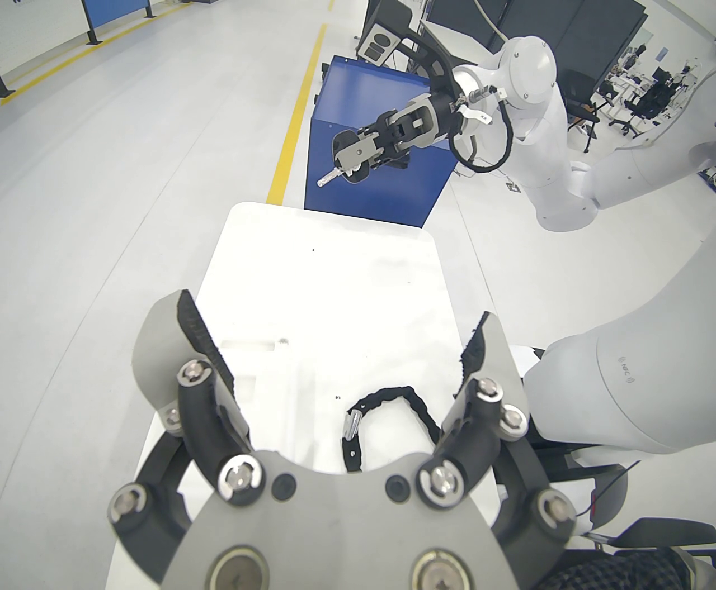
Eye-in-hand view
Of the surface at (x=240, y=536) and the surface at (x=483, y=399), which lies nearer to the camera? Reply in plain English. Looking at the surface at (x=240, y=536) and the surface at (x=483, y=399), the camera sits closer to the surface at (x=240, y=536).
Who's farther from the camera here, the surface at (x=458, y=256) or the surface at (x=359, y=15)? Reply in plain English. Of the surface at (x=458, y=256) and the surface at (x=359, y=15), the one with the larger depth is the surface at (x=359, y=15).
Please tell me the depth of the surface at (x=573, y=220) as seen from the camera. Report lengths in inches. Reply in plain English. From where the picture was taken, the surface at (x=573, y=220) is about 16.9 inches away.
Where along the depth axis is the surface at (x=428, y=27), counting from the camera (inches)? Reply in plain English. Seen from the camera, the surface at (x=428, y=27) lies at a depth of 95.5 inches.
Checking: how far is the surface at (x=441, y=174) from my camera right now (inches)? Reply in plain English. The distance from the camera to the surface at (x=441, y=174) is 29.3 inches.
